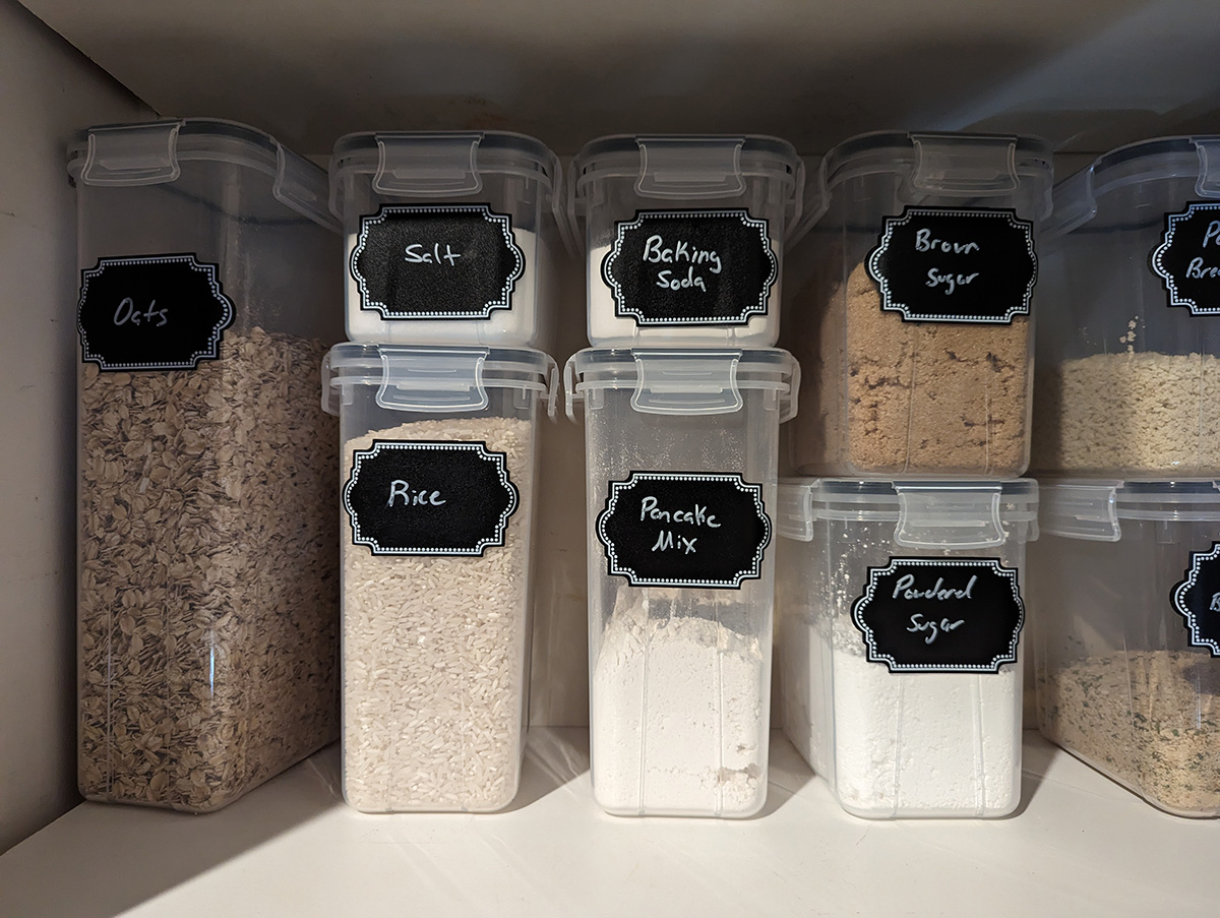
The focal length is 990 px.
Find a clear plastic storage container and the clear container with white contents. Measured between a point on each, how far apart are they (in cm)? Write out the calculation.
Clear plastic storage container: pixel (200, 466), depth ~ 40.4 cm
Clear container with white contents: pixel (682, 572), depth ~ 40.7 cm
Difference across the image ~ 20.1 cm
Depth difference = 40.7 - 40.4 = 0.3 cm
Total distance = sqrt(difference across the image**2 + depth difference**2) = sqrt(20.1**2 + 0.3**2) = 20.1 cm
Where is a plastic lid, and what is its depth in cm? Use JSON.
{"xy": [195, 145], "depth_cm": 41.0}
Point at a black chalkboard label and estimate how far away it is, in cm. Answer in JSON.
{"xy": [684, 530], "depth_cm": 40.6}
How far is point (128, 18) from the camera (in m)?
0.401
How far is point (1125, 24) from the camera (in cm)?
40.1
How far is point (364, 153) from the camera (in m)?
0.421
